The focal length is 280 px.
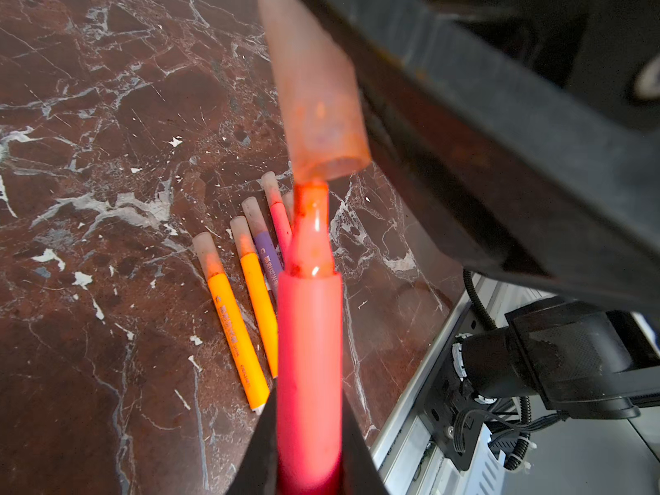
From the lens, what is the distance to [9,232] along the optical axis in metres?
0.158

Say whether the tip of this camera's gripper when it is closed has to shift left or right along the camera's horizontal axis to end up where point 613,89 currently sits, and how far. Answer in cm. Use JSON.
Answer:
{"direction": "right", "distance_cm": 5.3}

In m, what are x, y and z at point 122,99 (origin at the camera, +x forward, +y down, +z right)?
(0.242, -0.128, -0.193)

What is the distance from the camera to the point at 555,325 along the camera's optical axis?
0.795 ft

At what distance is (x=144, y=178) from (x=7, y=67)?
0.125 metres

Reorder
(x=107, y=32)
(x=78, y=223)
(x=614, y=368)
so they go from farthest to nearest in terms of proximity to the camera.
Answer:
(x=107, y=32) > (x=614, y=368) > (x=78, y=223)

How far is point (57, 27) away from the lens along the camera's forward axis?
0.236 meters

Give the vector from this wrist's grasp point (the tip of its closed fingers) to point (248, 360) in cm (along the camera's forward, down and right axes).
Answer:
(10.3, 2.6, -5.2)

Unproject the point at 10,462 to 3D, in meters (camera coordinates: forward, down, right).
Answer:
(0.124, 0.098, -0.156)

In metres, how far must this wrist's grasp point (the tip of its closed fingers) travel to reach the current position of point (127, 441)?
0.134

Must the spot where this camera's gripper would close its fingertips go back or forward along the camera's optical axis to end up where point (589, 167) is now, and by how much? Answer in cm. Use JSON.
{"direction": "back", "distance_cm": 5.5}

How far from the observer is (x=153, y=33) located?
0.983ft

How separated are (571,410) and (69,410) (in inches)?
13.75

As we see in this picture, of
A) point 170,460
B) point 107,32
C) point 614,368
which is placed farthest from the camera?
point 107,32

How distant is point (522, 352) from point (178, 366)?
0.289 m

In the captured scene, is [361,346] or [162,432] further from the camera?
[361,346]

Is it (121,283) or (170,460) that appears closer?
(170,460)

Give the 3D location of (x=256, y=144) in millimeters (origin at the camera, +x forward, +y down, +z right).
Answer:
(315, -111, -86)

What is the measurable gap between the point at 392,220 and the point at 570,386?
0.240 metres

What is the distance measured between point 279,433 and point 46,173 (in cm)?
24.3

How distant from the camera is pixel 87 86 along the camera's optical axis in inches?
9.00

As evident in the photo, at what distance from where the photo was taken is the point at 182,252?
0.215 meters

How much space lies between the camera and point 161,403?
0.167 metres

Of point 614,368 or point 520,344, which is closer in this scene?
point 614,368

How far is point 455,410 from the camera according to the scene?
28.9cm

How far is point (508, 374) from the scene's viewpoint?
0.282 metres

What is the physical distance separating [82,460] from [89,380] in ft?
0.123
